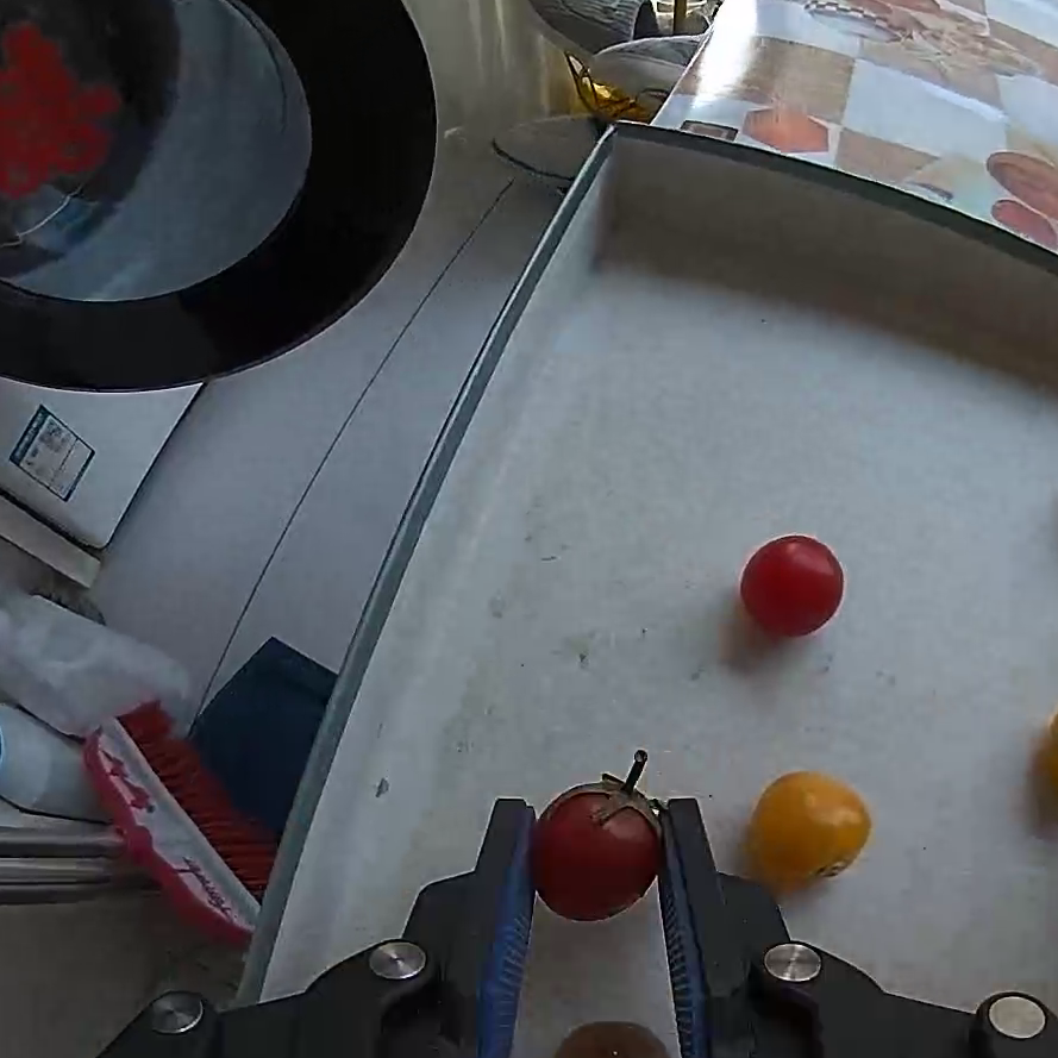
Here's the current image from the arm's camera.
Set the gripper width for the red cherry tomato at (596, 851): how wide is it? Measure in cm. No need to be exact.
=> It's about 2 cm across.
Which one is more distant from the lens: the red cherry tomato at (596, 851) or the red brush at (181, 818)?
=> The red brush is the more distant one.
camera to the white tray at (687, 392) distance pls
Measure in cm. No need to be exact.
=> It's 17 cm away.
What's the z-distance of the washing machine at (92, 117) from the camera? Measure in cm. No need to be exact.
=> Roughly 28 cm.
